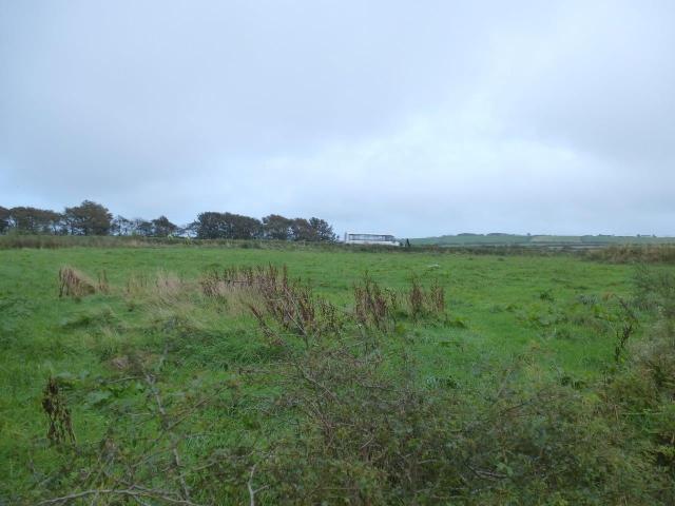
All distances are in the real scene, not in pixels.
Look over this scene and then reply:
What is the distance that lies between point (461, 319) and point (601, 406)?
191 inches

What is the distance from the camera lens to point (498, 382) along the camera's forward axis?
159 inches

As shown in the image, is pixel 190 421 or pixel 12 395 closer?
pixel 190 421

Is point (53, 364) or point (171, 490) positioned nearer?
point (171, 490)

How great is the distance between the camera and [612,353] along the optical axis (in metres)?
7.02

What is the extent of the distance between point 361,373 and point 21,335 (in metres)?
6.25

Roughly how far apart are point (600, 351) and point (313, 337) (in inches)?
216

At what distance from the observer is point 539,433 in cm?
300

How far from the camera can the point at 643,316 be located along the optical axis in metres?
9.40

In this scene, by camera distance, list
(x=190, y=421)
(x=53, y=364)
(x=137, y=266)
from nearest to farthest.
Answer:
(x=190, y=421) → (x=53, y=364) → (x=137, y=266)

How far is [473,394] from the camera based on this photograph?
3697 millimetres

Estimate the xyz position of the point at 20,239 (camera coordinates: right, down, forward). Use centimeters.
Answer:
(-2639, -110, 3791)

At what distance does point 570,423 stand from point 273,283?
17.3ft

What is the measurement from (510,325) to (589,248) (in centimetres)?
3768

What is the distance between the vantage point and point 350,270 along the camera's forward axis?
21.5m

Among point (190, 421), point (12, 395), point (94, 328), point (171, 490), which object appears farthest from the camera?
point (94, 328)

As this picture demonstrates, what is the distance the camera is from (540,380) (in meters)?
4.03

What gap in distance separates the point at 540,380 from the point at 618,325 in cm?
610

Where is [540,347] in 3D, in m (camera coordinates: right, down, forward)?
(3.15, 1.46, 7.06)

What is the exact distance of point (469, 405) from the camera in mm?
3271

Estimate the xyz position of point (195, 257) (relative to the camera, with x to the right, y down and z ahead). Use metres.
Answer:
(-8.66, 0.29, 27.80)

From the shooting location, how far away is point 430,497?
2570 mm

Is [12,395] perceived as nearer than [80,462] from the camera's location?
No
